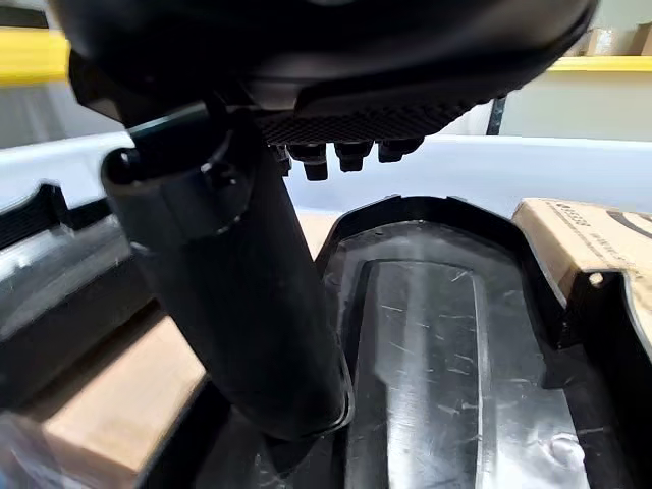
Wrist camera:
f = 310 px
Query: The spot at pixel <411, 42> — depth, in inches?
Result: 1.8 in
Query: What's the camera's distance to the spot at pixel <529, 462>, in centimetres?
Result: 11.1 cm
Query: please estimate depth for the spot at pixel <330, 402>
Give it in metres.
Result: 0.092 m
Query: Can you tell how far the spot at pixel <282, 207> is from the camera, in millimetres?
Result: 68 mm
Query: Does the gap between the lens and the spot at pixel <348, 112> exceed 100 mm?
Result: no
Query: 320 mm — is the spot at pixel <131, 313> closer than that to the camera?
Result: yes
